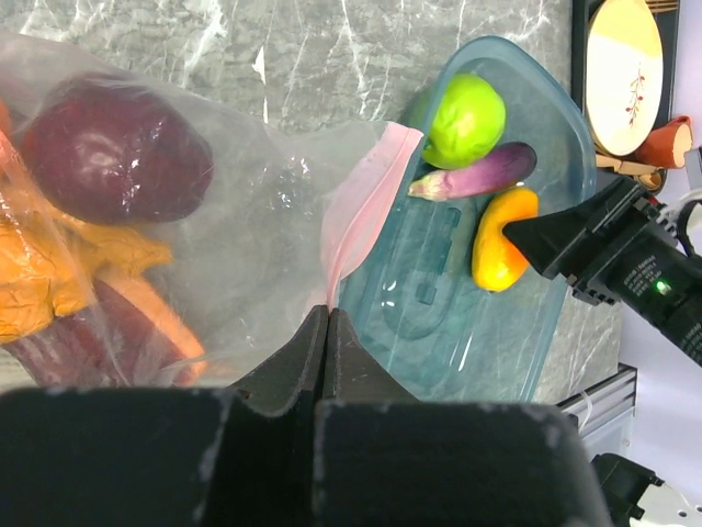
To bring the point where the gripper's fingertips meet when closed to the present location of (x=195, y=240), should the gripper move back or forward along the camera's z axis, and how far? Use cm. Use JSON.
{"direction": "forward", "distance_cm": 17.5}

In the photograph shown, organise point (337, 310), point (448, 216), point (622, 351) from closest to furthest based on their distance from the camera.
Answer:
point (337, 310)
point (448, 216)
point (622, 351)

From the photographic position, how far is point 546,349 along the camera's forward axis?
591mm

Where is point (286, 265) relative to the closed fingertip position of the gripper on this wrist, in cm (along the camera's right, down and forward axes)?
(-4.9, -1.9, 22.5)

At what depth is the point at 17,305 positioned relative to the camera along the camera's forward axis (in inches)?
8.54

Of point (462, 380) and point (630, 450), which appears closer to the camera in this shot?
point (462, 380)

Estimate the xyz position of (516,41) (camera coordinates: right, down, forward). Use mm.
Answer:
(186, -252, 475)

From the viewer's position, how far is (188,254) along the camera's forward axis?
1.062 ft

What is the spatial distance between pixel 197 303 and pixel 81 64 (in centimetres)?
17.7

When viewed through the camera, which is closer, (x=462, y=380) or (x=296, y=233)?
(x=296, y=233)

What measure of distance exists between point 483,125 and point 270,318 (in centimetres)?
24.6

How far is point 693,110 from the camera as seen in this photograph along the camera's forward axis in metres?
0.627

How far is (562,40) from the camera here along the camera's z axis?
51.8 cm

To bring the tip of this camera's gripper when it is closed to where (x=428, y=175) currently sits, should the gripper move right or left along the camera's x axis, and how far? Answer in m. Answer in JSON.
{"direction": "right", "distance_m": 0.079}

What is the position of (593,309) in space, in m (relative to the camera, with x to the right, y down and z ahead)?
(0.371, 0.065, 0.646)

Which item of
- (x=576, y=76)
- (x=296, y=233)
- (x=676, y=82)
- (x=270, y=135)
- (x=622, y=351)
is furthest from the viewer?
(x=622, y=351)

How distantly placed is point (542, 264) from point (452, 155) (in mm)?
124

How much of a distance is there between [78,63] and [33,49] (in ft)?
0.074

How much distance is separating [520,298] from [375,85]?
12.63 inches

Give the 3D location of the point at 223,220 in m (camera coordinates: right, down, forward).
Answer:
(-0.097, -0.036, 0.330)

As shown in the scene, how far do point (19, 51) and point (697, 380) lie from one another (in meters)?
0.917

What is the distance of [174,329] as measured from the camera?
0.314 m

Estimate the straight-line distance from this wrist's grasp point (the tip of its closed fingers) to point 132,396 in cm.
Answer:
11.7

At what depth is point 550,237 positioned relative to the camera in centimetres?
37.9

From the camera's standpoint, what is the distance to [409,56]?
0.400m

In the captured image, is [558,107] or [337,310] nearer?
[337,310]

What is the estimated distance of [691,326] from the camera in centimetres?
30.2
